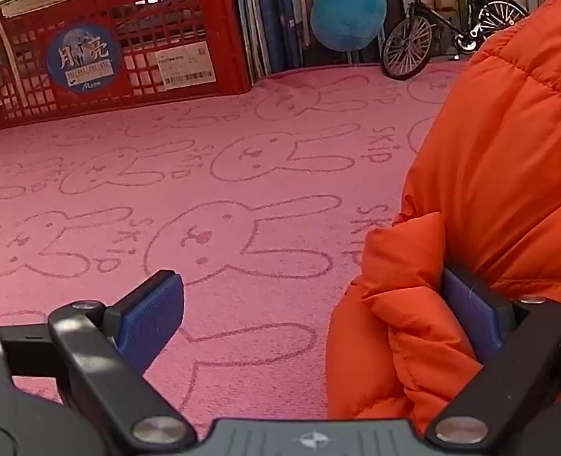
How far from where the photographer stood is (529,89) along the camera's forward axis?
0.141 meters

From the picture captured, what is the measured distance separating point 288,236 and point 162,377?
10.0 cm

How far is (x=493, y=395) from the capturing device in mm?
69

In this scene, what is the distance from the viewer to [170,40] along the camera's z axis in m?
0.478

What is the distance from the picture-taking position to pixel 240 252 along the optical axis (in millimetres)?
258

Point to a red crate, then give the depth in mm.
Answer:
[109,46], 499 mm

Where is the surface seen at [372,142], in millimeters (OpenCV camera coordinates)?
(62, -56, 335)

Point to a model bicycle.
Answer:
(453, 21)

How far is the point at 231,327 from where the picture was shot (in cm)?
21.1

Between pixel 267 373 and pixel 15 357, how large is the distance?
111mm

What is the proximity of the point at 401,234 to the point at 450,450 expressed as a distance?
0.088 metres

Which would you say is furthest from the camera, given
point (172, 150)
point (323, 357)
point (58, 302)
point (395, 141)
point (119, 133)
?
point (119, 133)

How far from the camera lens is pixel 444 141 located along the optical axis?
0.528ft

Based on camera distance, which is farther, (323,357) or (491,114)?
(323,357)

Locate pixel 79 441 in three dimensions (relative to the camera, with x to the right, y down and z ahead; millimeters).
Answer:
(-27, 29, 61)

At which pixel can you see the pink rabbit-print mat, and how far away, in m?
(109, 207), 0.329 m

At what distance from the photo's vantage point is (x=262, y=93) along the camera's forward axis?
18.45 inches

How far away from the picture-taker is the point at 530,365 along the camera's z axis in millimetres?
75

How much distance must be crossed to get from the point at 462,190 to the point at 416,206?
2.1 centimetres
